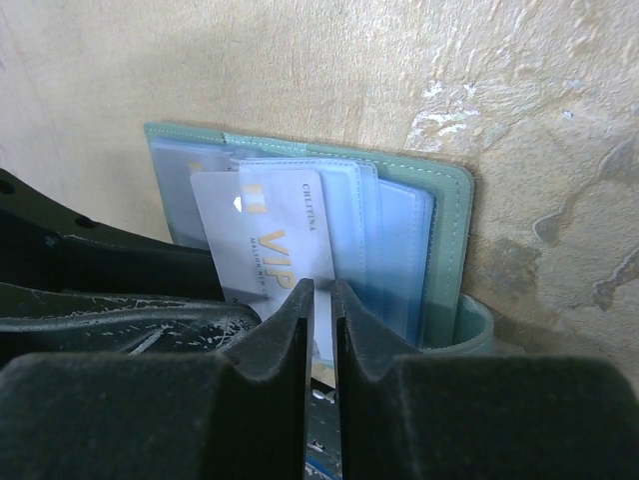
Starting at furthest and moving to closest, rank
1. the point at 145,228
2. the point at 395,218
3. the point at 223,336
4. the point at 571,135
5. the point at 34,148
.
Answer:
the point at 34,148
the point at 145,228
the point at 223,336
the point at 395,218
the point at 571,135

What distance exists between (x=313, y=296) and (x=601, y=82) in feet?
0.312

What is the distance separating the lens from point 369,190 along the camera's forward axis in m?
0.123

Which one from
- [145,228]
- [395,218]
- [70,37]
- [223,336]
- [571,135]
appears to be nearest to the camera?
[571,135]

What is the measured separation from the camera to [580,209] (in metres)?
0.093

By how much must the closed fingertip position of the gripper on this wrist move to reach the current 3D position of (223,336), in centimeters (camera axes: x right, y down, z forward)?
(-3.9, 2.0, 0.3)

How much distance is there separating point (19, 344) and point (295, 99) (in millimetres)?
126

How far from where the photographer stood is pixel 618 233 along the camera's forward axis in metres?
0.090

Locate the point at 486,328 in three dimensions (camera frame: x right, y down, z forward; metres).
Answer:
(0.047, 0.024, 0.114)

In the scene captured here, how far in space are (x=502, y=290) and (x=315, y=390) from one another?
0.122 meters

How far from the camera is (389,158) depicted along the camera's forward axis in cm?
11.7

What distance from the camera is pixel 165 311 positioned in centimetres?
14.4

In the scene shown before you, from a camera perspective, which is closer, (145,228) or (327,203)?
(327,203)

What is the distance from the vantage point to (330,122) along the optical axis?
12.7 centimetres

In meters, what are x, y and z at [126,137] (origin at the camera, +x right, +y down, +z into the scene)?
(-0.111, -0.060, 0.217)

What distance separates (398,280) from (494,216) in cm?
3.7

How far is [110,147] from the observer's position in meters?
0.235

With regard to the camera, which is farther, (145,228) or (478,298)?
(145,228)

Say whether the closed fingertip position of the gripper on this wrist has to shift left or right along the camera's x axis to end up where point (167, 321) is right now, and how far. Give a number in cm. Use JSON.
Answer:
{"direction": "left", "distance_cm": 5.8}

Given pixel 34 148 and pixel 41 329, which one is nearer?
pixel 41 329

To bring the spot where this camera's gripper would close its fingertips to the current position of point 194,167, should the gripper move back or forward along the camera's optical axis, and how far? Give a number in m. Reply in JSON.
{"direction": "forward", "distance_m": 0.022}

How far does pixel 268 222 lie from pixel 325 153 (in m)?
0.035

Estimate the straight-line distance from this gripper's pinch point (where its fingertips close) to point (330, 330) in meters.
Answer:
0.028

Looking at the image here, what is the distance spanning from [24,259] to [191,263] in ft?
0.210

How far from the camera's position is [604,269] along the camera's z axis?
95 mm

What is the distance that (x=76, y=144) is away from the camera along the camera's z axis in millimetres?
266

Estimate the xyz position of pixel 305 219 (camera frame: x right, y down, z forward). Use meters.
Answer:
(-0.008, -0.009, 0.142)
